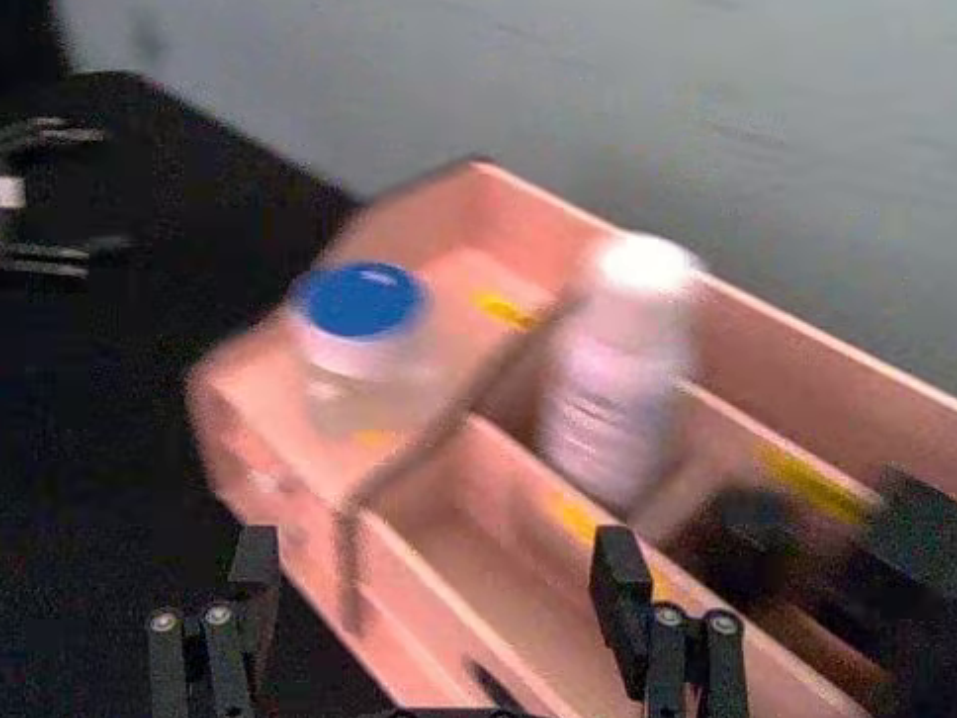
the rounded cap @ (x=358, y=313) span across (mm) = 52
